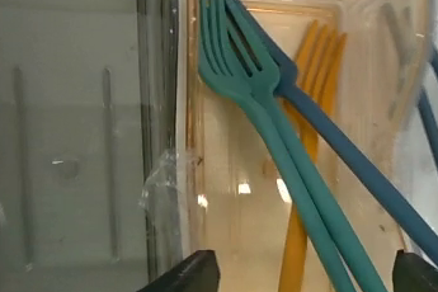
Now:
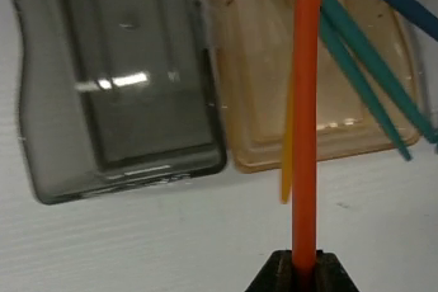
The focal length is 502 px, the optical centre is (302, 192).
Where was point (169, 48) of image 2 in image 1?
[112, 211]
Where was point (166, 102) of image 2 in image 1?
[98, 275]
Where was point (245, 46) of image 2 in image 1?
[208, 218]
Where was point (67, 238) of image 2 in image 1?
out of view
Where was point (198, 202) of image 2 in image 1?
out of view
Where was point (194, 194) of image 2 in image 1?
out of view
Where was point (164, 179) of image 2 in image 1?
out of view
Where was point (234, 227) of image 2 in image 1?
out of view
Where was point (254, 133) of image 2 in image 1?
out of view
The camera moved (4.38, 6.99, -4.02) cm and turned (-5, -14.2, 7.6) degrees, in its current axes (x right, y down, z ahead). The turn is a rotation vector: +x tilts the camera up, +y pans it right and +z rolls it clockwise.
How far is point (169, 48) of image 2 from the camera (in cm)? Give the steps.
Match in image 1: (112, 211)
Lens distortion: small
Corrected for the turn = (112, 211) rotated by (5, 14.2, -7.6) degrees = (245, 183)
Disparity in y = 183 − 48 = 135 px
Pixels from centre = 183 − 192 = -9 px
Depth = (focal length × move down − pixels from centre × move ahead) / disparity = (502 × 6.99 − (-9) × (-4.02)) / 135 = (3508.98 − 36.18) / 135 = 3472.8 / 135 = 25.7 cm
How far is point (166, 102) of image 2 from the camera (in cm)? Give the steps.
Match in image 1: (98, 275)
Lens distortion: small
Corrected for the turn = (98, 275) rotated by (5, 14.2, -7.6) degrees = (242, 243)
Disparity in y = 243 − 102 = 141 px
Pixels from centre = 243 − 192 = 51 px
Depth = (focal length × move down − pixels from centre × move ahead) / disparity = (502 × 6.99 − 51 × (-4.02)) / 141 = (3508.98 − (-205.02)) / 141 = 3714 / 141 = 26.3 cm
